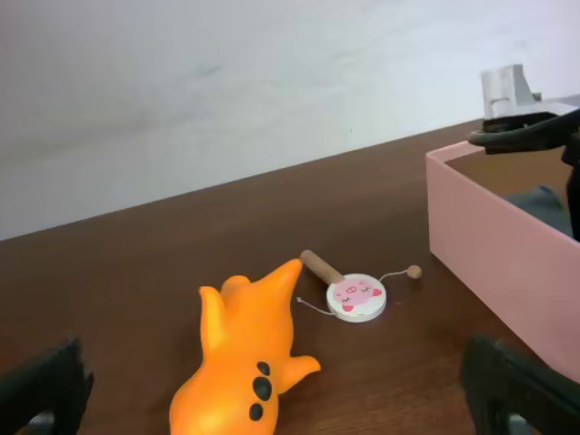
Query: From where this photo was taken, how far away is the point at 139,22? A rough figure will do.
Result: About 51 cm
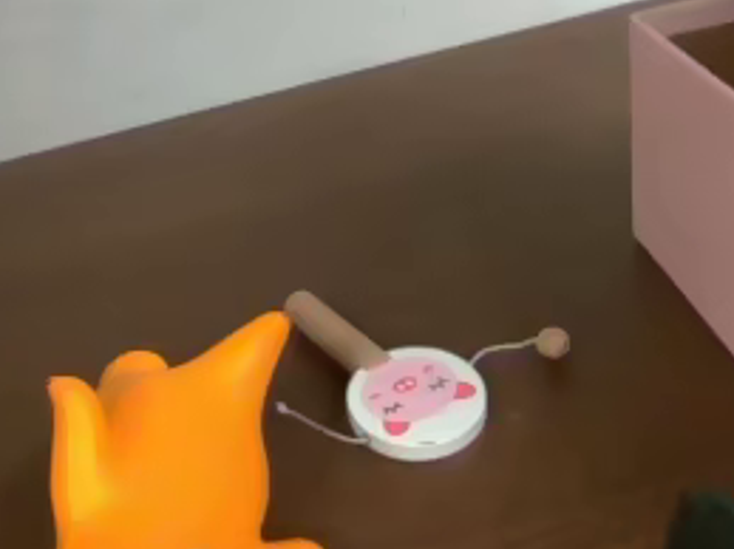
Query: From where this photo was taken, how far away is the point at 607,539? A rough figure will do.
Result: About 30 cm
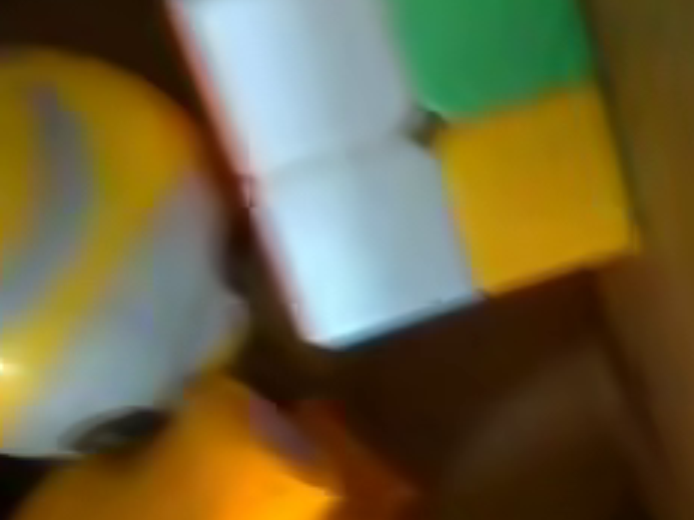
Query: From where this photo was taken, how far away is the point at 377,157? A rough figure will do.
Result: About 13 cm
